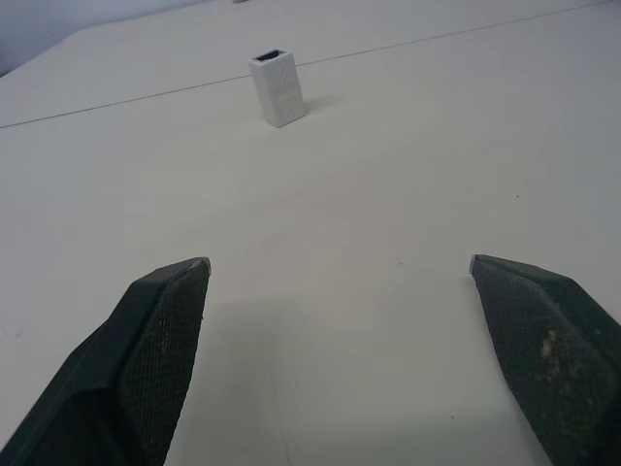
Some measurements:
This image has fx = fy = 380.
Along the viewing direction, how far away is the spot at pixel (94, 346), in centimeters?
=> 6.1
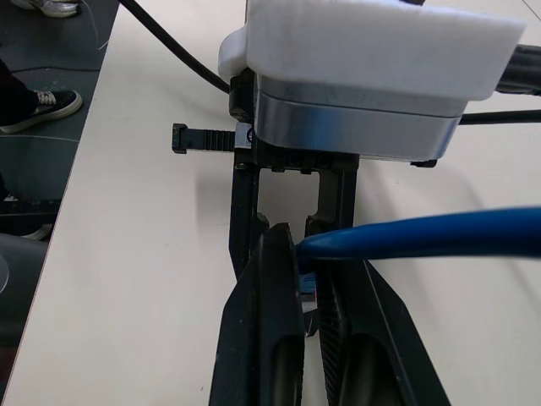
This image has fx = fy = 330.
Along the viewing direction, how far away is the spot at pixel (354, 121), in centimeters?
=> 6.9
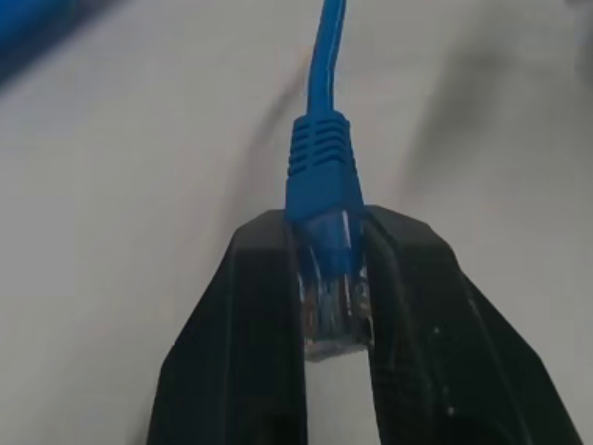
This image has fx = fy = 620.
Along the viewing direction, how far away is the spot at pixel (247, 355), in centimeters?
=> 6.6
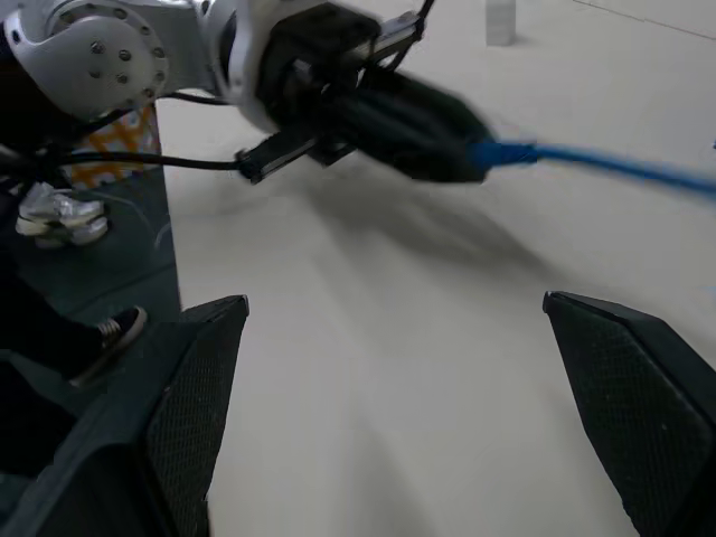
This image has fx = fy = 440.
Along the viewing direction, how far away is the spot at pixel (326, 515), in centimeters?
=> 15.8
